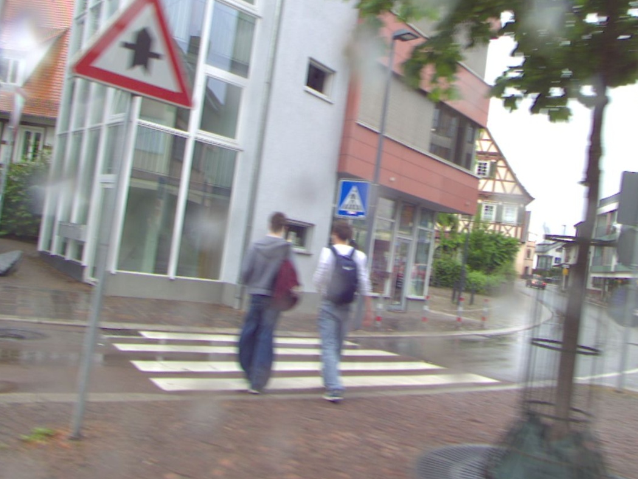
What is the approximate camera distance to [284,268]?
6097 millimetres

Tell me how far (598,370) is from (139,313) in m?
8.42

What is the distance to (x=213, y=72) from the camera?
415 cm

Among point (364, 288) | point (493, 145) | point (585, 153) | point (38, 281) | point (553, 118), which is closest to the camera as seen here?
point (585, 153)

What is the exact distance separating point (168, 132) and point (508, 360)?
8106 mm

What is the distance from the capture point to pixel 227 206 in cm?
1402

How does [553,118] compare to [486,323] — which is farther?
[486,323]

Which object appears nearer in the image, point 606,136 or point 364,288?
point 606,136

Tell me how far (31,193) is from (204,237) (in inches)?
343

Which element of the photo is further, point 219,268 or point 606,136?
point 219,268

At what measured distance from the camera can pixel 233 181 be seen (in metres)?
13.7

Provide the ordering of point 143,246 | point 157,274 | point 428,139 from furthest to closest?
point 428,139
point 157,274
point 143,246

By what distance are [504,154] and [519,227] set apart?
506cm

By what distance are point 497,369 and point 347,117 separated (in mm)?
7247

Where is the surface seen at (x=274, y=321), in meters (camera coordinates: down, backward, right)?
(0.81, -6.20, -0.46)

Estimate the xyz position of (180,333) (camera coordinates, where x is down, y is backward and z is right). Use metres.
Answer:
(1.44, -9.65, -2.20)

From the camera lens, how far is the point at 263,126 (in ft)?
42.9

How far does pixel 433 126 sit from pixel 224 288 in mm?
8093

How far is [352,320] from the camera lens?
6223mm

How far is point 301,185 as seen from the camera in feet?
45.3

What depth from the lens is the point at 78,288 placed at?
12418 mm

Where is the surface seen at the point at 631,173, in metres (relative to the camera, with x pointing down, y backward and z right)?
(-0.93, -8.48, 4.51)

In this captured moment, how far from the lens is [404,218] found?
18.3m
